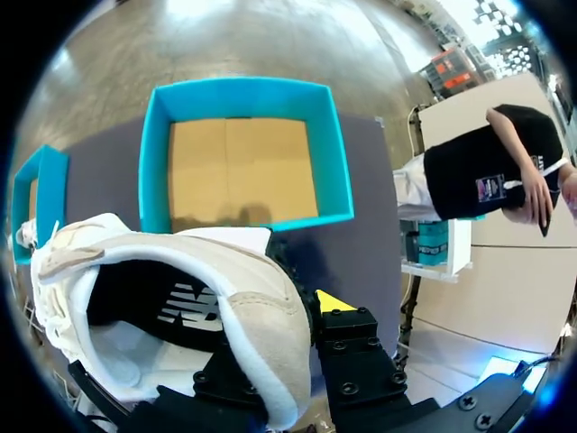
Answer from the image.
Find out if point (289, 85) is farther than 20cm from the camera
yes

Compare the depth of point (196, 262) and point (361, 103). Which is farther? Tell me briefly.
As for point (196, 262) and point (361, 103), the farther away is point (361, 103).

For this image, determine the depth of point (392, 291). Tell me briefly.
From the viewpoint of this photo, point (392, 291) is 58.6cm away.

